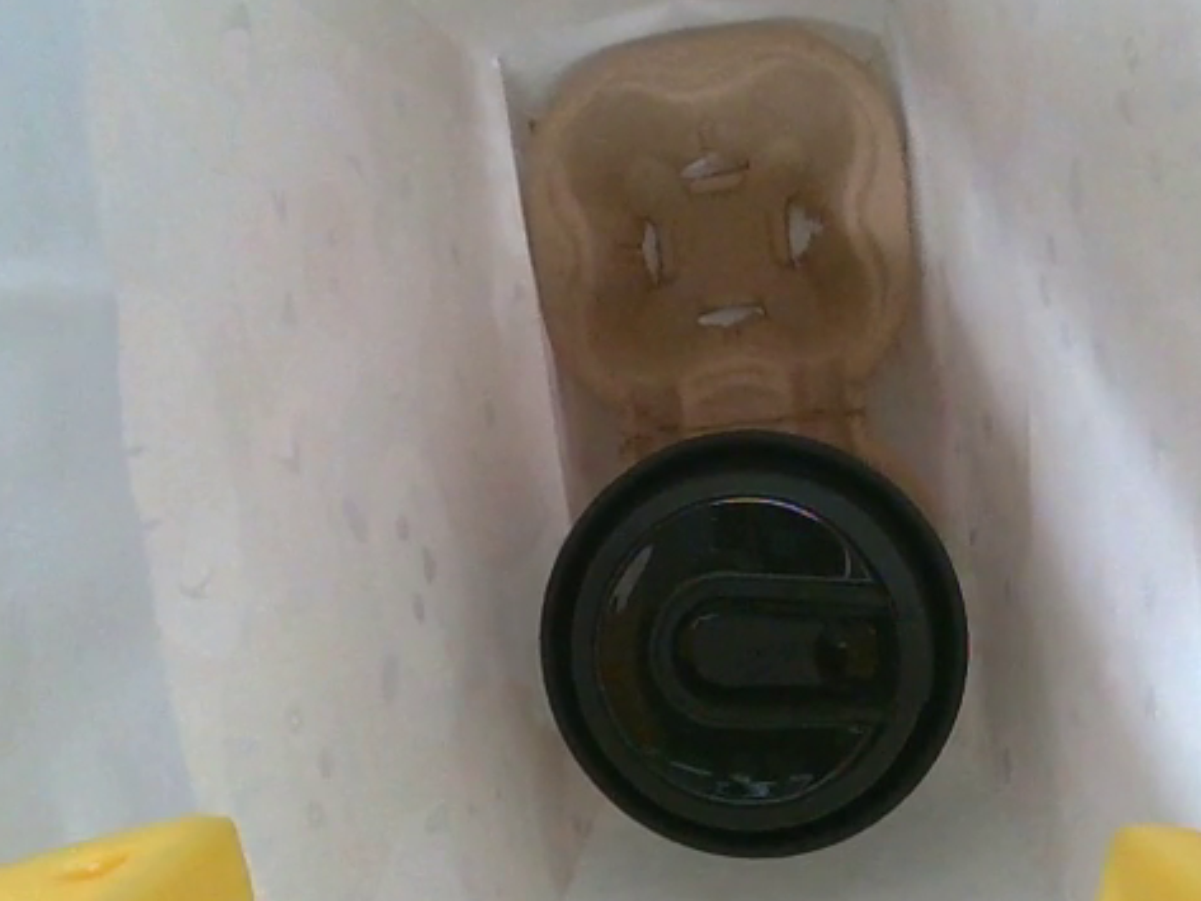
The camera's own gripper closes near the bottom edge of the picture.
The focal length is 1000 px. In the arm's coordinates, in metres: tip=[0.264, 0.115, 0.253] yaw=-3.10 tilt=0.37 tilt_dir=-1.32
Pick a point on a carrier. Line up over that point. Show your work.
Carrier: pixel (717, 249)
Where the gripper would land: (719, 637)
Gap right in the picture ≈ -0.006 m
Gap up in the picture ≈ 0.097 m
Picture right, in the arm's axes = (cos(yaw), sin(yaw)) = (cos(-3.10), sin(-3.10)) = (-0.999, -0.042)
Picture up, in the arm's axes = (-sin(yaw), cos(yaw)) = (0.042, -0.999)
Move = gap right × picture right + gap up × picture up = -0.006 × (-0.999, -0.042) + 0.097 × (0.042, -0.999) = (0.010, -0.097) m
Target = tip + move = (0.264, 0.115) + (0.010, -0.097) = (0.274, 0.018) m
Distance to move = √(0.010² + (-0.097)²) = 0.098 m
Lined up already (within 0.02 m)? 0.098 ≥ 0.02, so no
